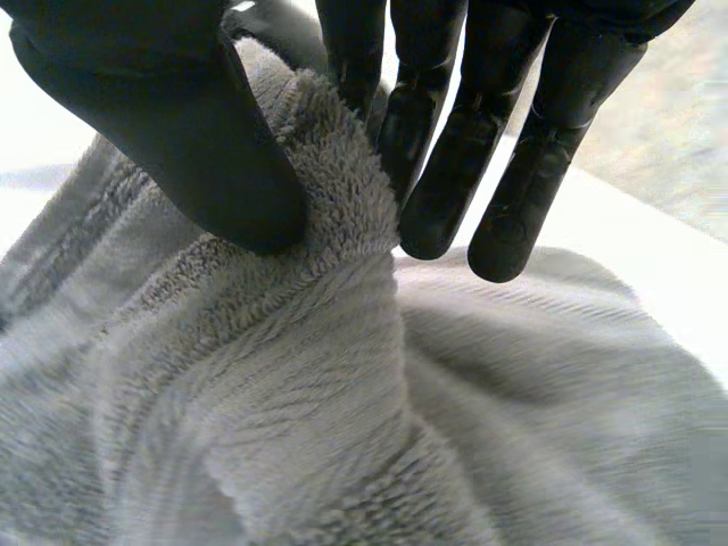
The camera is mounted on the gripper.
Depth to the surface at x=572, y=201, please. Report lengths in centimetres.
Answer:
66.3 cm.
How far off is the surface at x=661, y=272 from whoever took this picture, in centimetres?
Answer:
Roughly 52.7 cm from the viewpoint.
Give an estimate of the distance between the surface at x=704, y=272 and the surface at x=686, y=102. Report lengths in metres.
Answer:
About 0.259 m.
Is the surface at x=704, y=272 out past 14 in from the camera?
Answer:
yes
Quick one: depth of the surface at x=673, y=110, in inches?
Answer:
Somewhere near 25.2 in.
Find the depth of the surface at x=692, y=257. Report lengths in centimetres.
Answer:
It's roughly 56.4 cm from the lens.
